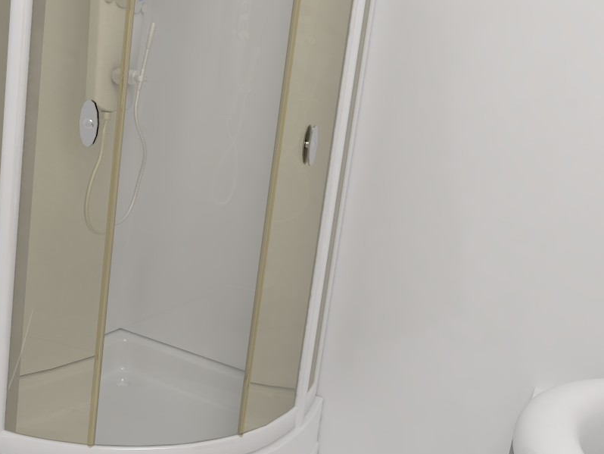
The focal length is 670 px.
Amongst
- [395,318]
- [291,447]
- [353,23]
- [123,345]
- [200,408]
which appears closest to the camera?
[353,23]

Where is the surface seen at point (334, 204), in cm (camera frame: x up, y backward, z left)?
(7, -198, -10)

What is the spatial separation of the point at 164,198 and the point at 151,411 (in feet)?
2.49

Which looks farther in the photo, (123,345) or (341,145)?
(123,345)

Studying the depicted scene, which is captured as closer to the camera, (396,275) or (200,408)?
(396,275)

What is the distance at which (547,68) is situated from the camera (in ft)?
6.23

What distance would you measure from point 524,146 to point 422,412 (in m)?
0.90

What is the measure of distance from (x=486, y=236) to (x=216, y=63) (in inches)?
42.9

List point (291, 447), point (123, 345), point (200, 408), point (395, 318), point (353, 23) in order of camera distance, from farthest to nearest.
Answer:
point (123, 345) → point (200, 408) → point (395, 318) → point (291, 447) → point (353, 23)

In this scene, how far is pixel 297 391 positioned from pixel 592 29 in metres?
1.35

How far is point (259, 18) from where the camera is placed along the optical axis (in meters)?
2.24

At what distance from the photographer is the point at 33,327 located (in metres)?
1.66

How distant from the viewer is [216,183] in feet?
7.86

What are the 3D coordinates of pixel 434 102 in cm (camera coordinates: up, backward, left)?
(38, -205, -40)

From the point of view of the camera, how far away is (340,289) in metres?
2.26

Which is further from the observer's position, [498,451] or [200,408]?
[200,408]

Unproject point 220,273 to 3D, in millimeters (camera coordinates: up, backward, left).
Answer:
(-167, -2434, 295)

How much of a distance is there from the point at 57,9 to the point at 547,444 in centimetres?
140

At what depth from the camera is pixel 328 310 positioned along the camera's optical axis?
226 cm

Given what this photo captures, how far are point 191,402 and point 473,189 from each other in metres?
1.25

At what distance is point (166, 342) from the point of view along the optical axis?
8.46 feet

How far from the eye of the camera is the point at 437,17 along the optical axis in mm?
2007

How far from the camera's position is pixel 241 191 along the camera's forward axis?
2.36 meters
